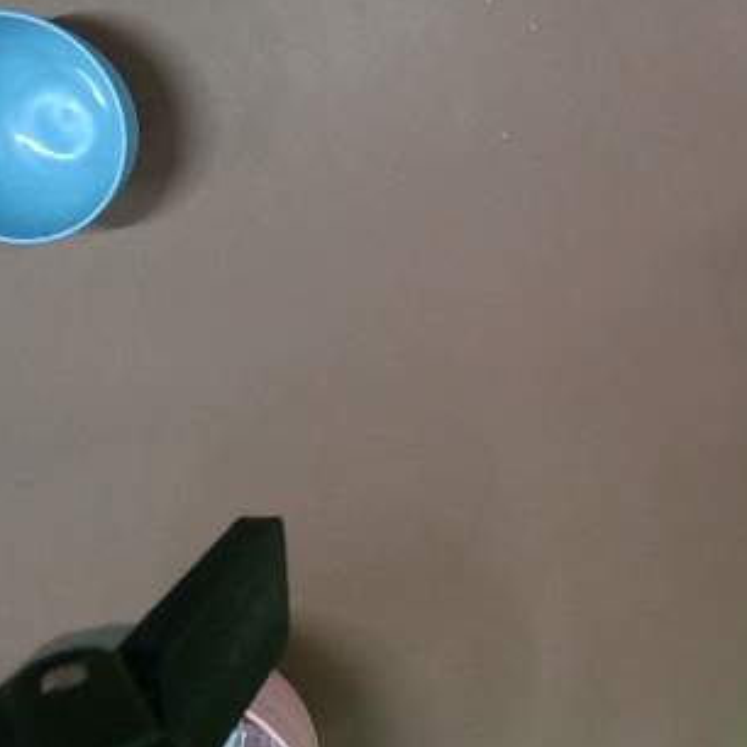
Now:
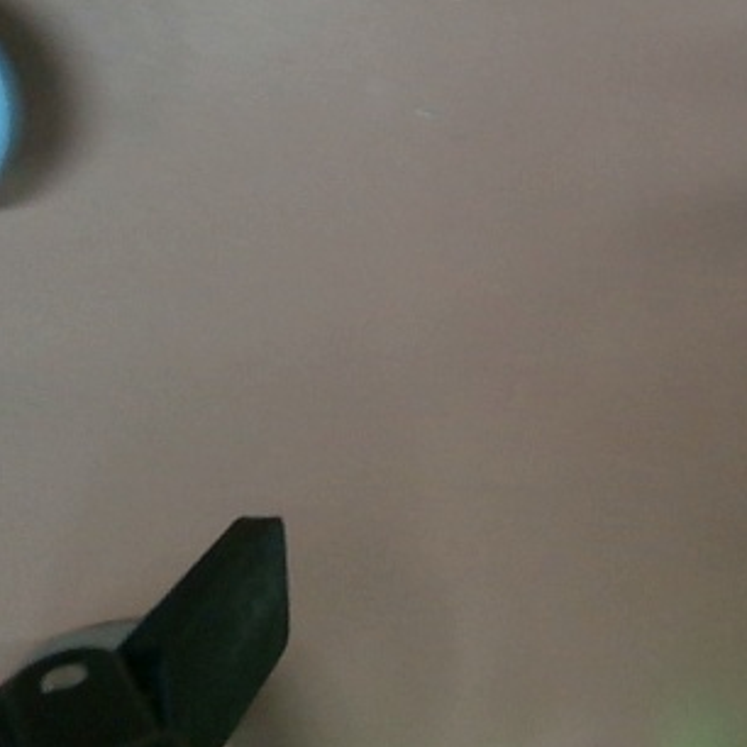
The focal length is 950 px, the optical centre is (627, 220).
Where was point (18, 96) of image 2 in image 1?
[140, 122]
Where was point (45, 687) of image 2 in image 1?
on the gripper
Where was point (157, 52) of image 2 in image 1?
[263, 81]
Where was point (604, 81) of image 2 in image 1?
[676, 103]
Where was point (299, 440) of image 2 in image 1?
[388, 445]
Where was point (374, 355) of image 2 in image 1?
[459, 364]
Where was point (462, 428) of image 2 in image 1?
[541, 436]
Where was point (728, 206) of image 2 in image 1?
out of view
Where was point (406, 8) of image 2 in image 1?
[490, 37]
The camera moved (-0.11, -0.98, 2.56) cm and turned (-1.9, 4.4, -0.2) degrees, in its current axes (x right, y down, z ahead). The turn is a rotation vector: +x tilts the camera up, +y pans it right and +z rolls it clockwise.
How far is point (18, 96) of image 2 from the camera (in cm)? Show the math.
Match in image 1: (140, 122)
Lens distortion: too large to triangulate
Depth by eye ≈ 54.1 cm
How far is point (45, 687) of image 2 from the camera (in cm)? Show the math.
Match in image 1: it moves with the camera, so can't triangulate
Depth by eye ≈ 10.3 cm
